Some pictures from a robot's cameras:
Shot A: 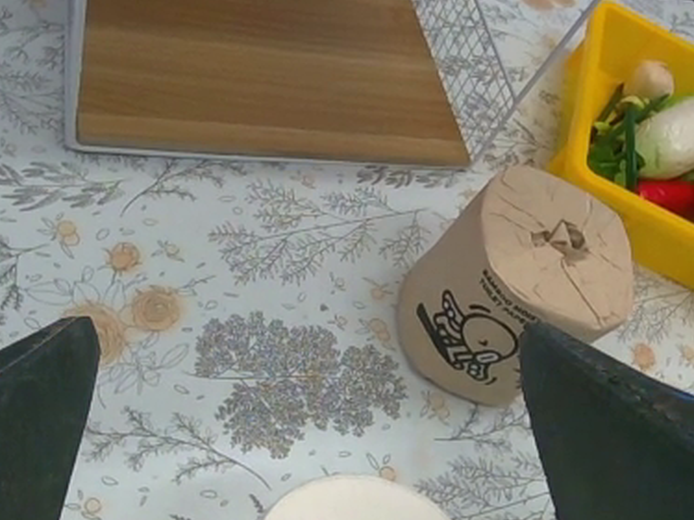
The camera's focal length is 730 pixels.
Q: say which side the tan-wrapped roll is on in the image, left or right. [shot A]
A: Right.
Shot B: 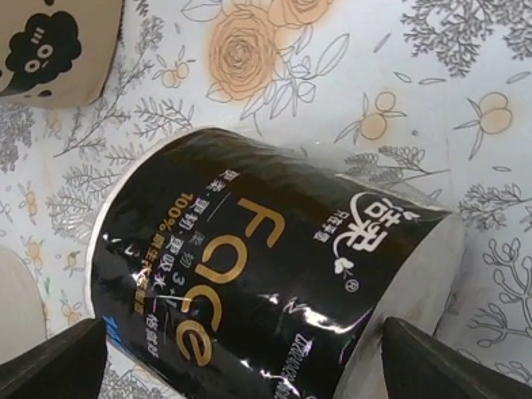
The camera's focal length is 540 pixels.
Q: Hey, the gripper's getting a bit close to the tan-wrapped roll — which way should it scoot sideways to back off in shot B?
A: Right.
